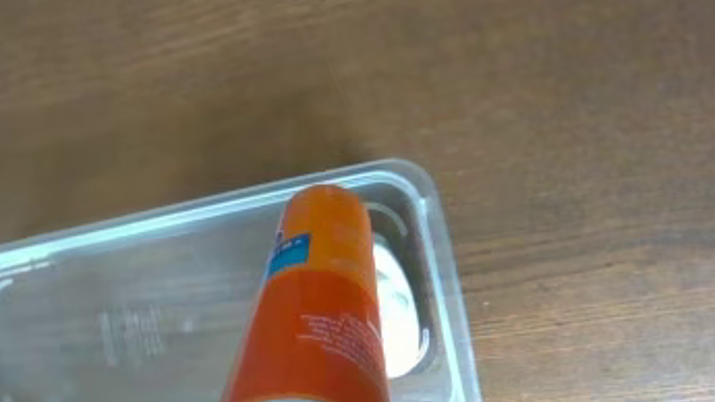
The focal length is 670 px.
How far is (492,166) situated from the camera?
38.8 cm

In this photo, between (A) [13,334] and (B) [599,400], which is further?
(A) [13,334]

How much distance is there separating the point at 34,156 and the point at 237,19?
0.16m

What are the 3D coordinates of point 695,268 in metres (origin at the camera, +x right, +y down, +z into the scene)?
(0.174, 0.036, 0.381)

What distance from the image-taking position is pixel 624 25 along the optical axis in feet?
1.25

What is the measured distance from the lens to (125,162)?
40.6cm

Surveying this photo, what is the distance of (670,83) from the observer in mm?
380

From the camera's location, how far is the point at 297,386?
89 mm

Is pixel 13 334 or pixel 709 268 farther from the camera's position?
pixel 13 334

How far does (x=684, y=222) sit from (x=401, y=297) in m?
0.18

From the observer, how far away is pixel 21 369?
1.358ft

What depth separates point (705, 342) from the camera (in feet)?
1.25

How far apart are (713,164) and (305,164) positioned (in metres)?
0.21

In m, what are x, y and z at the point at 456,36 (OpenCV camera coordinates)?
(0.053, -0.092, 0.389)

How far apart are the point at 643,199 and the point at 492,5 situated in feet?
0.43

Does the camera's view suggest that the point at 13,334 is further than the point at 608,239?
Yes

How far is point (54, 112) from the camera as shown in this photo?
1.344 feet

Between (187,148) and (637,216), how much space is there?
0.835 ft

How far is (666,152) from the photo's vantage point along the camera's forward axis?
0.38 meters

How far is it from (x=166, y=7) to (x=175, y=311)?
18.8 centimetres

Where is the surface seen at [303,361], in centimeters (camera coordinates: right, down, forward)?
(-0.8, 2.3, 9.5)
